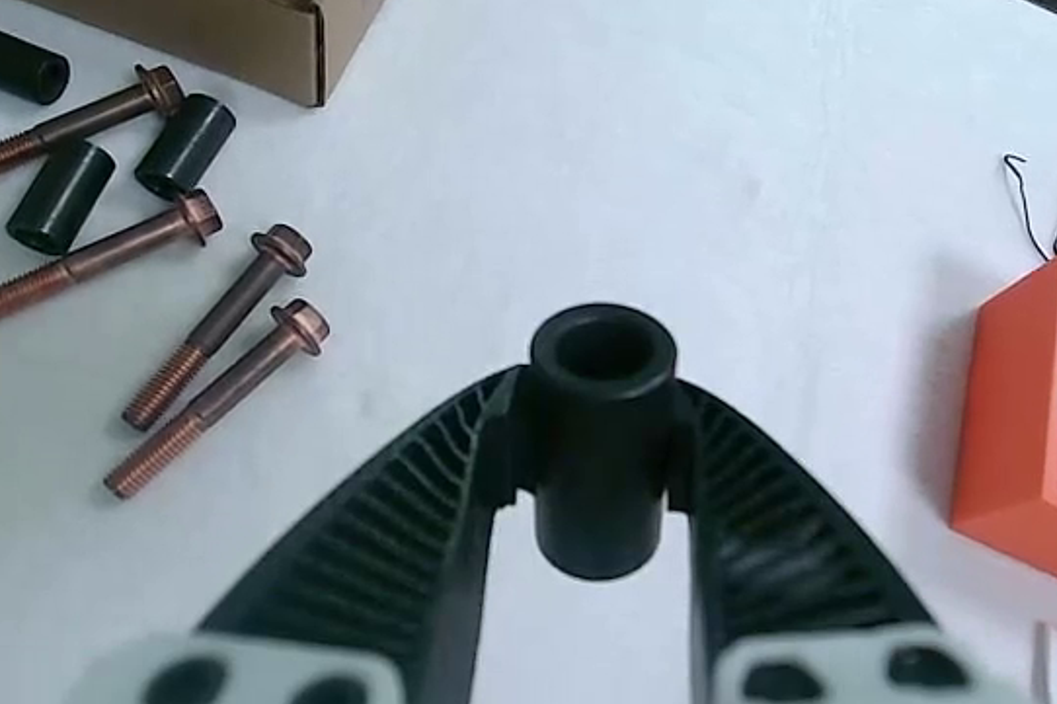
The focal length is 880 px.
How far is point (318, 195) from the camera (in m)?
0.309
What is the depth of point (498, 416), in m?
0.121
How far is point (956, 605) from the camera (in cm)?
30.8
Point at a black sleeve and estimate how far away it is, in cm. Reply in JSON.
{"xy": [605, 469], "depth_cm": 12.5}
